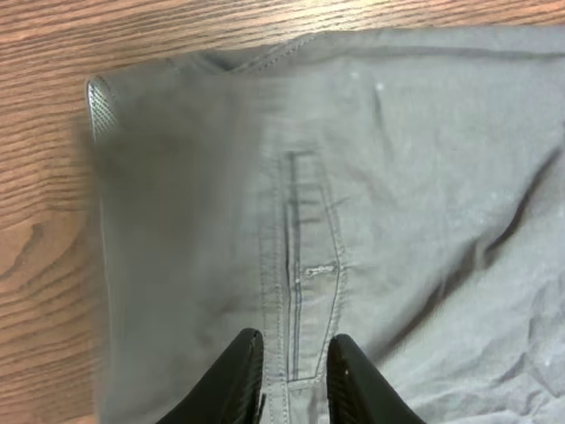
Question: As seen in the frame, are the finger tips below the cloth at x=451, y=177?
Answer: yes

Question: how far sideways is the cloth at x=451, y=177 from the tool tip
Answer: right: 89 millimeters

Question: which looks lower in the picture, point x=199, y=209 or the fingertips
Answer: the fingertips

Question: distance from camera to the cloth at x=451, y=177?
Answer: 220 millimeters

